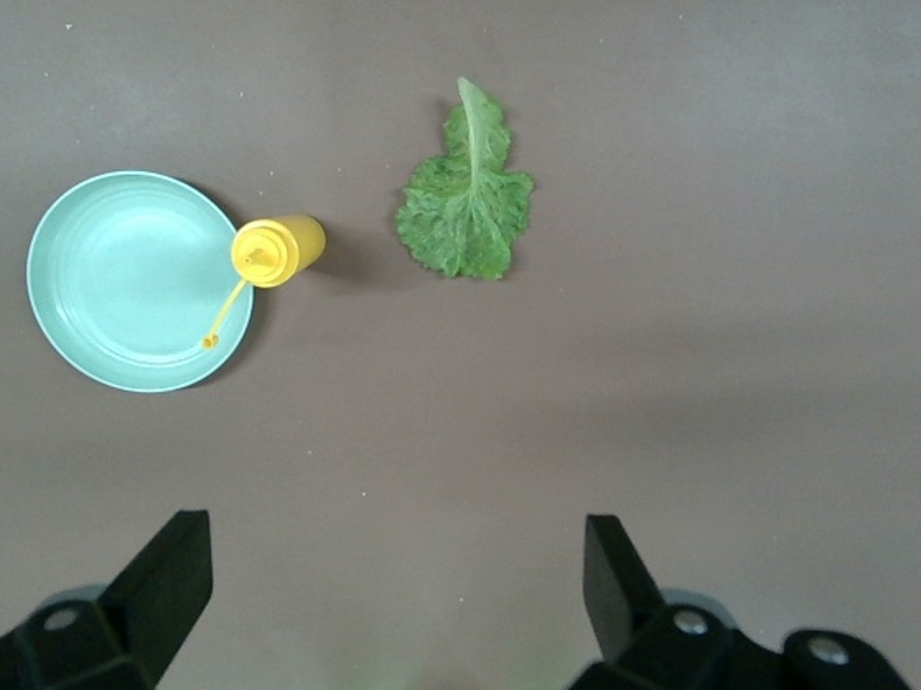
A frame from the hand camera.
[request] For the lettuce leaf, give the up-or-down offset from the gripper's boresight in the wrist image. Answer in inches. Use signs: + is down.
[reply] -3.7
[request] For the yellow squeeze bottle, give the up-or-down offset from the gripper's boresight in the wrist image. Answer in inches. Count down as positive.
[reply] -2.4
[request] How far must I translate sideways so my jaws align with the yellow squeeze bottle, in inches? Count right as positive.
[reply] -3.9
